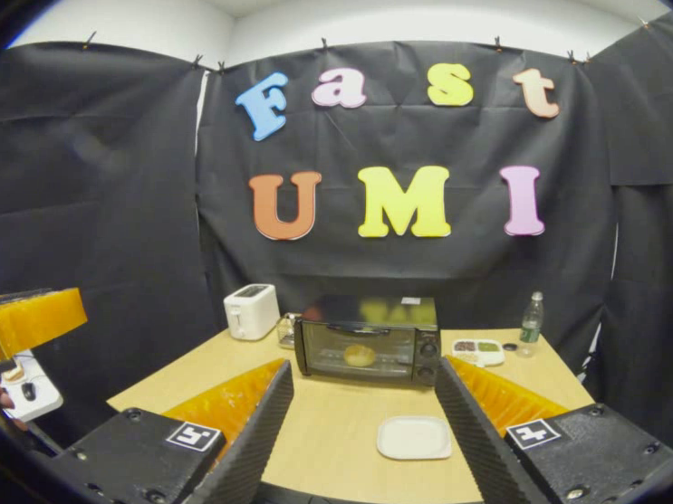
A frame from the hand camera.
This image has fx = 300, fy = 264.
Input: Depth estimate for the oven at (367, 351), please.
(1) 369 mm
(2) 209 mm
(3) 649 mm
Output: 3
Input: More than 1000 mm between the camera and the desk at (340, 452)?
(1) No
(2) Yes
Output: 1
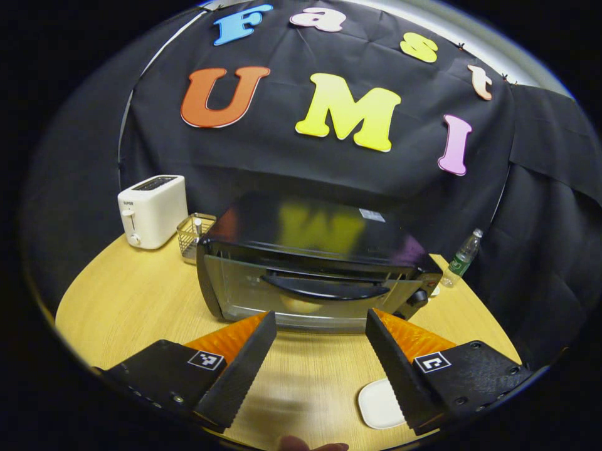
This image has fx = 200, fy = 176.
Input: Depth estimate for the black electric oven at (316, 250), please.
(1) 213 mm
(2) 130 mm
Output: 1
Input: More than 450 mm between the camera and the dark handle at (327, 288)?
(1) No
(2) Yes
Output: 1
